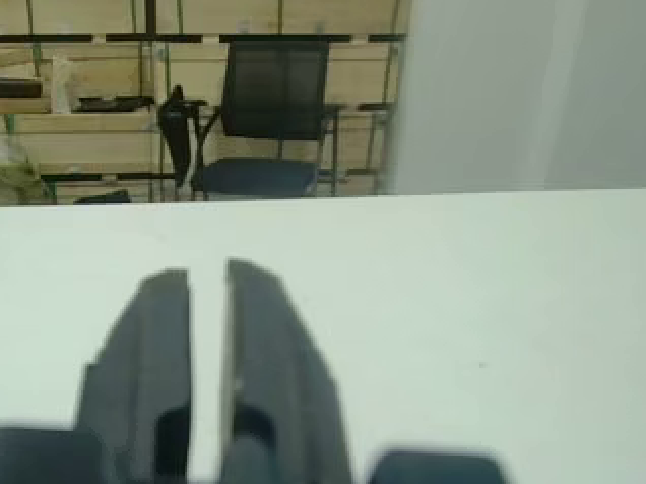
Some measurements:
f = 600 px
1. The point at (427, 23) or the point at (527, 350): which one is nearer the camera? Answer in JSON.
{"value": "point at (527, 350)"}
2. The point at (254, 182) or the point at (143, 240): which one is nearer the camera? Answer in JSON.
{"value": "point at (143, 240)"}
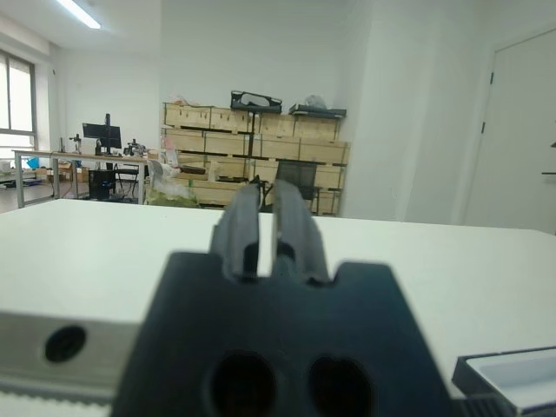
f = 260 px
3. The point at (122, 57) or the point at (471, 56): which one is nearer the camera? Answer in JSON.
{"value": "point at (471, 56)"}
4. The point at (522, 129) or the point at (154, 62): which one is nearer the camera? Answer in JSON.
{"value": "point at (522, 129)"}
